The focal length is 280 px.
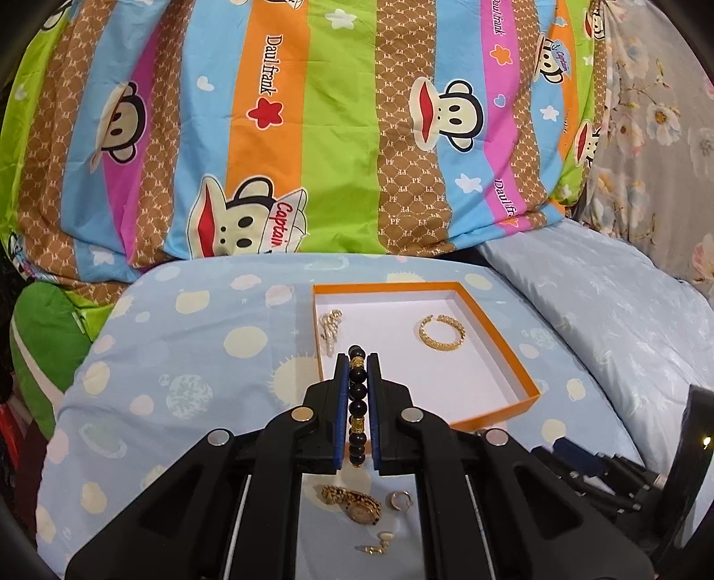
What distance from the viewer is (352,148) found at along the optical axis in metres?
0.463

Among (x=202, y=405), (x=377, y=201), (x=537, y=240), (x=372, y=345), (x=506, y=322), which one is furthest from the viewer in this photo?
(x=537, y=240)

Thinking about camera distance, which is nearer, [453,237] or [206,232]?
[206,232]

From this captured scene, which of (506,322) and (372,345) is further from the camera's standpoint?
(506,322)

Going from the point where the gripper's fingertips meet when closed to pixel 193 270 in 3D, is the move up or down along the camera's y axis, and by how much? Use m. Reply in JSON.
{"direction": "up", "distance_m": 0.066}

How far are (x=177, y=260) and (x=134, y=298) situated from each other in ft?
0.399

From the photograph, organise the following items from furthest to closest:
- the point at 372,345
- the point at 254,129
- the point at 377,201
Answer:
the point at 377,201 > the point at 254,129 > the point at 372,345

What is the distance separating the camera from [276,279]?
382 millimetres

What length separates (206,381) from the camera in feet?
0.763

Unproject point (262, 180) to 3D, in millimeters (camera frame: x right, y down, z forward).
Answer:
(-164, -188, 428)

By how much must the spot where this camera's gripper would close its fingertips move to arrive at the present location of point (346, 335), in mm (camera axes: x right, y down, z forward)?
(-13, 17, 181)

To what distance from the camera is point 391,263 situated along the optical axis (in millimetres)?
456

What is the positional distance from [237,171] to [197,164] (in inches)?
3.01

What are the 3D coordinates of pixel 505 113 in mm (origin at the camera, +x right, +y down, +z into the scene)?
(384, -457, 528)

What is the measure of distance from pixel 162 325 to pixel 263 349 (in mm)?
145

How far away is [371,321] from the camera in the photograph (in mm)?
337

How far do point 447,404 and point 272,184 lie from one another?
1.391ft

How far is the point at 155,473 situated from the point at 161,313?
8.48 inches

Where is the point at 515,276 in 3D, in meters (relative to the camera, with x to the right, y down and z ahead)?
(0.278, -0.023, 0.427)

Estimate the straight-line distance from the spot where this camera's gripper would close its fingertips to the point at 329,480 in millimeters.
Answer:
123

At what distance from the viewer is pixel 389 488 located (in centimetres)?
17.2

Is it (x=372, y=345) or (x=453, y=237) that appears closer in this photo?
(x=372, y=345)

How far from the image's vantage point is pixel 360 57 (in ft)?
1.382

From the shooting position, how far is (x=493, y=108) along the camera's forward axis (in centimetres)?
50.4

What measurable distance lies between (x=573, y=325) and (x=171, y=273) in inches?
24.79

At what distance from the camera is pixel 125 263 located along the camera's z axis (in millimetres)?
406

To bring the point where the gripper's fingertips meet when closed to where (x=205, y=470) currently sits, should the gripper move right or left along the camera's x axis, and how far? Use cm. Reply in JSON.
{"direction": "left", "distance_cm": 3.4}
